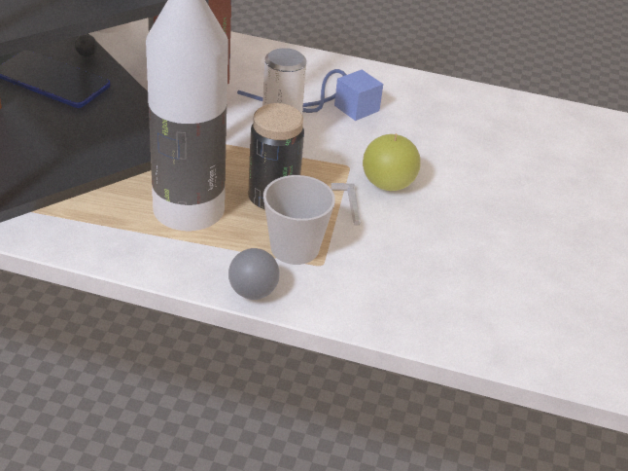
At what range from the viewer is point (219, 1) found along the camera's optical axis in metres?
1.279

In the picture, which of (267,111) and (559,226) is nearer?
(267,111)

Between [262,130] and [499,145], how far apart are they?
1.271 feet

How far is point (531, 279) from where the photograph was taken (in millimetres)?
1114

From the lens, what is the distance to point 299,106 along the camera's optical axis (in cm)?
122.5

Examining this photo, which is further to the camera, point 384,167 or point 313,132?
point 313,132

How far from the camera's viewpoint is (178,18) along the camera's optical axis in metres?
0.969

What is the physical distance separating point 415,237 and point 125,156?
384mm

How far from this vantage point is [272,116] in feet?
3.638

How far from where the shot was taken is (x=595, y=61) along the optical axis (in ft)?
9.077

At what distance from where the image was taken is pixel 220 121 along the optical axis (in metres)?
1.054

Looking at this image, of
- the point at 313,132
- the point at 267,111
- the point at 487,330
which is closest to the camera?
the point at 487,330

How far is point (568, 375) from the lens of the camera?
39.59 inches

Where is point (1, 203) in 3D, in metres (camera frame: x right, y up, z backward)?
(-0.372, 0.038, -1.118)

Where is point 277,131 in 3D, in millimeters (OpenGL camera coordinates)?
(-42, 119, -1089)

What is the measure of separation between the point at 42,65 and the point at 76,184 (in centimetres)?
27.3

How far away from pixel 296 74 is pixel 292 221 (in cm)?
23.4
